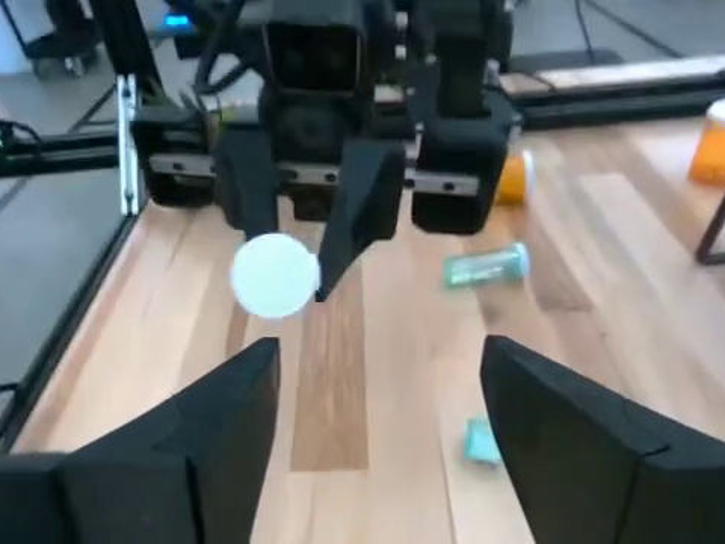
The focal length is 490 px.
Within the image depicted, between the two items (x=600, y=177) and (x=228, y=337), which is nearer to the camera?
(x=228, y=337)

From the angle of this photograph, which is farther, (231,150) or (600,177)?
(600,177)

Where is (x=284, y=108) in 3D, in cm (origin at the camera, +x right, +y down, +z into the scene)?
(-3.8, -8.1, 23.9)

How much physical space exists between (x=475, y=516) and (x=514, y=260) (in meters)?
0.193

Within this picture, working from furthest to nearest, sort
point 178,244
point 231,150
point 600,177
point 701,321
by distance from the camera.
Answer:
point 600,177 > point 178,244 > point 701,321 > point 231,150

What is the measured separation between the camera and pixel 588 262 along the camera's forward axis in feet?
1.325

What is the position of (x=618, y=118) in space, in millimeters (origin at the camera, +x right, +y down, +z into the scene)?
(295, -177, 579)

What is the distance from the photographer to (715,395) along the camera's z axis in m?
0.306

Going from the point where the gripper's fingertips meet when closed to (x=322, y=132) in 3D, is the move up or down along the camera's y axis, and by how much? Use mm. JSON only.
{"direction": "up", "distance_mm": 88}

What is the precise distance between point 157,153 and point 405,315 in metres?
0.208

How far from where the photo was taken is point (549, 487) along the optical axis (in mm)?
79

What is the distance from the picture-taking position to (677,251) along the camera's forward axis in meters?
0.406

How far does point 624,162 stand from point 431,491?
1.346 feet

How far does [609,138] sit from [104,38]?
0.554 metres

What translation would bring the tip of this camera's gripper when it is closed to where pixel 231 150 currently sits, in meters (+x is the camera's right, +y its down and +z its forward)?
(-0.065, -0.075, 0.114)

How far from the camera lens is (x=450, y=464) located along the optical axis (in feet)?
0.926

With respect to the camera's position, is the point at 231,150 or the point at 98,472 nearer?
the point at 98,472

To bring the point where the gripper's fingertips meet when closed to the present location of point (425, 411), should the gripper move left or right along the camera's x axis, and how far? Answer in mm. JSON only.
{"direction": "right", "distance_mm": 34}

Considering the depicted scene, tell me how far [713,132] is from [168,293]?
501 millimetres

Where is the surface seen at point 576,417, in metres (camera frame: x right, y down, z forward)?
(0.031, 0.021, 0.071)

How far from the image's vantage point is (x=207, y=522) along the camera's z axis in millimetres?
64

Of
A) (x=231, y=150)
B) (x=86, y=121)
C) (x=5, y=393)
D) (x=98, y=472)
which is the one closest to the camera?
(x=98, y=472)

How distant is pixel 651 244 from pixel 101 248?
0.496 meters

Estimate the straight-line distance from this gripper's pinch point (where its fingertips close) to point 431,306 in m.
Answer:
0.273

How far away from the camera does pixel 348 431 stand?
0.989 ft

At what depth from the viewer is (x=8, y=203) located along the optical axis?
220.6cm

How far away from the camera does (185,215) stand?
0.499m
